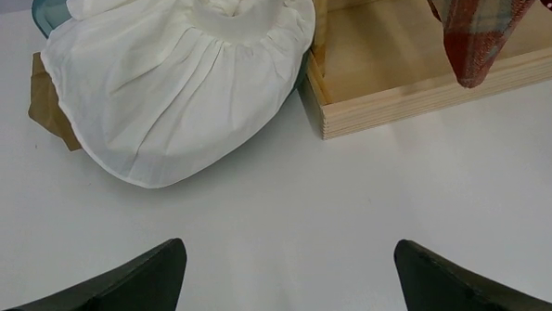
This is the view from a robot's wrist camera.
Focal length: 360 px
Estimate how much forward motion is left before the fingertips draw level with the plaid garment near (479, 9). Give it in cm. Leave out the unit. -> 21.5
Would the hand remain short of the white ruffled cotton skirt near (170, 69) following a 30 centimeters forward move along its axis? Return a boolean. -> false
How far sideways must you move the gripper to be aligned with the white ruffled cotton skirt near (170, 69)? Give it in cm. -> left 12.6
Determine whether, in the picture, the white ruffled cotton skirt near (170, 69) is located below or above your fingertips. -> above
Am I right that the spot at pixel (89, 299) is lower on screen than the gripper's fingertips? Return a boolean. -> true
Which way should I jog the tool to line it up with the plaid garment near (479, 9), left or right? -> right
